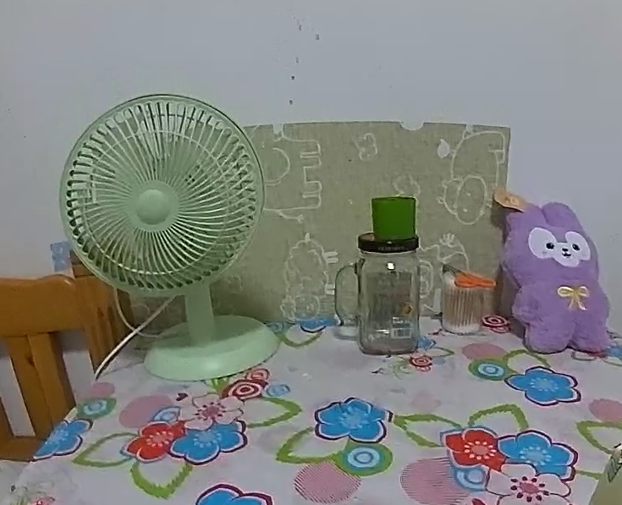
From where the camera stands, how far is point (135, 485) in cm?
39.1

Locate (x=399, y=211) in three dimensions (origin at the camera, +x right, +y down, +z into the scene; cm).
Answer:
(10.1, -4.8, 59.7)

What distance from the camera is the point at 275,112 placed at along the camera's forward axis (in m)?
0.708

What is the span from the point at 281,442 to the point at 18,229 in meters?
0.578

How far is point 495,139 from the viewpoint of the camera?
0.702 meters

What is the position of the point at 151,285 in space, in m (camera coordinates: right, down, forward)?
(-0.173, 0.030, 0.553)

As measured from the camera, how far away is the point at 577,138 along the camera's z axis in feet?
2.274

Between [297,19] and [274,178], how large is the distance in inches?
9.16

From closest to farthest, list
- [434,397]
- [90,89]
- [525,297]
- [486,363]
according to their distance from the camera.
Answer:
[434,397] → [486,363] → [525,297] → [90,89]

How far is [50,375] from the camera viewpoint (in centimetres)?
76.3

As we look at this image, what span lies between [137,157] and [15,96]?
39.3 centimetres

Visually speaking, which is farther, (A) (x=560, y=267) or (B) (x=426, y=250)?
(B) (x=426, y=250)

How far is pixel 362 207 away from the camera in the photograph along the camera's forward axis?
73.0 centimetres

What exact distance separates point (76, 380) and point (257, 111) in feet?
1.675

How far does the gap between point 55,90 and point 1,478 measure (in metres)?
0.548

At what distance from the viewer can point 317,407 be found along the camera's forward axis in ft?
1.655

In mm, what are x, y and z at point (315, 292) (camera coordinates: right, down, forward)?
(6, 58, 758)

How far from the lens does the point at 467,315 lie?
2.216ft

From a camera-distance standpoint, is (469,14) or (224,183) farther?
(469,14)

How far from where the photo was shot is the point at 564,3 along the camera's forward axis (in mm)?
652

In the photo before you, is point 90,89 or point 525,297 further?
point 90,89

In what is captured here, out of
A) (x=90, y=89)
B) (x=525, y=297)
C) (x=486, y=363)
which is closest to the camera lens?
(x=486, y=363)

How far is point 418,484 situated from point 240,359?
0.984 ft
